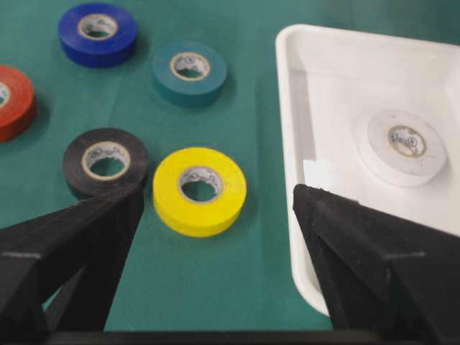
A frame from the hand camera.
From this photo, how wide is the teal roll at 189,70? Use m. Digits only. 0.069
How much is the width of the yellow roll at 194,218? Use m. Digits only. 0.073
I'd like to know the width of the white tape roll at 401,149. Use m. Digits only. 0.073
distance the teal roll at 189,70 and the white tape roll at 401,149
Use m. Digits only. 0.215
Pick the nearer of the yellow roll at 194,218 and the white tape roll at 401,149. yellow roll
